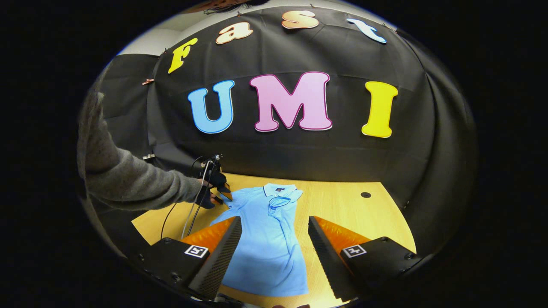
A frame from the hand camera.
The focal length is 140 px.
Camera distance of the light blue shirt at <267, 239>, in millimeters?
356 mm.
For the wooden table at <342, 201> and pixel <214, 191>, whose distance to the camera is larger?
Pixel <214, 191>.
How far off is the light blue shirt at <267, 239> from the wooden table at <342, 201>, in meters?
0.368 m.
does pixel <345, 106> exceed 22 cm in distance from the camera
Yes.
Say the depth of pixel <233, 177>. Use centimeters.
86.5 cm.
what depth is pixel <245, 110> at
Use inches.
23.7 in.
